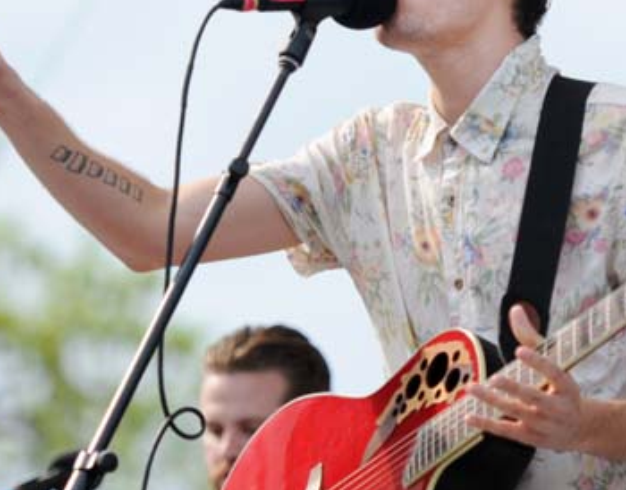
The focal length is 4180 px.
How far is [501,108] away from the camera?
6.80 m

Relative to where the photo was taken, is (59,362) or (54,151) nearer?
(54,151)

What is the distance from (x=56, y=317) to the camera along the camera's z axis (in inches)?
1509

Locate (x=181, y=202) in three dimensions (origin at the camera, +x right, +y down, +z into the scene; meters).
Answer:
(-0.23, -0.07, 7.40)

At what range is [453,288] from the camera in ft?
21.8

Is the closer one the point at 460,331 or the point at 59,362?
the point at 460,331

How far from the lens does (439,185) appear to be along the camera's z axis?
22.4 feet

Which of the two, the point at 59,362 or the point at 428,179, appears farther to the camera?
the point at 59,362

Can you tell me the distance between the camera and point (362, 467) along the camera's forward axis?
6671mm

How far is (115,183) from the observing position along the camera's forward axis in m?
7.30

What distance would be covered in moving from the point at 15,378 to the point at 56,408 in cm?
47

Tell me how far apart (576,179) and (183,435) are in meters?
0.78

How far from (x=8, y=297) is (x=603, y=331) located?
32367 mm

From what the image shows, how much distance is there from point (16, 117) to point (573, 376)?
4.02 feet

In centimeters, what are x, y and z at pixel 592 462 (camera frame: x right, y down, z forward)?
(42, 33, 630)

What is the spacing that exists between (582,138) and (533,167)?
0.32ft

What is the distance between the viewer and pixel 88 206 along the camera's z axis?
729 centimetres

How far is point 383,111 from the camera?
24.0 feet

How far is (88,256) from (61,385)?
1.79m

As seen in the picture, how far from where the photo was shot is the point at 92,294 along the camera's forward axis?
128ft

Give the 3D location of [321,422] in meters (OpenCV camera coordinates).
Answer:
(0.01, 0.30, 7.06)
